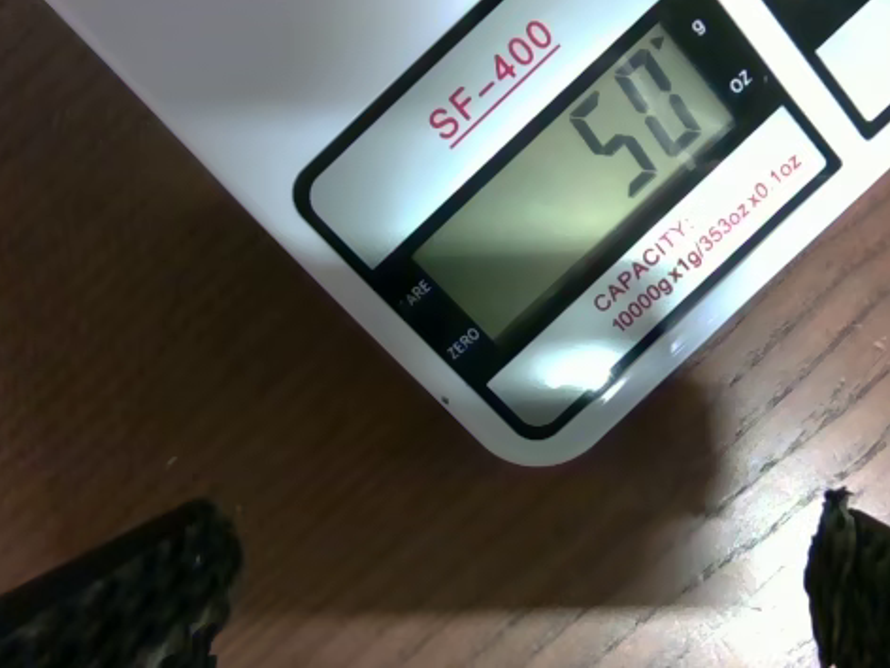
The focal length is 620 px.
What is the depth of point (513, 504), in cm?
11.7
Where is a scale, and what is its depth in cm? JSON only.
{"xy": [543, 165], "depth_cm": 9.4}
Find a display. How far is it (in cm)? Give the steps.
Location: (530, 227)
Edges: (455, 300), (697, 73)
Apparent size = √((697 - 455)² + (300 - 73)²) = 332 px
True size ≈ 5.1 cm
Distance from the camera = focal length × true size / apparent size = 620 × 5.1 / 332 = 9.5 cm
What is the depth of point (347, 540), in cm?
11.7
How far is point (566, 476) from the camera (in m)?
0.117
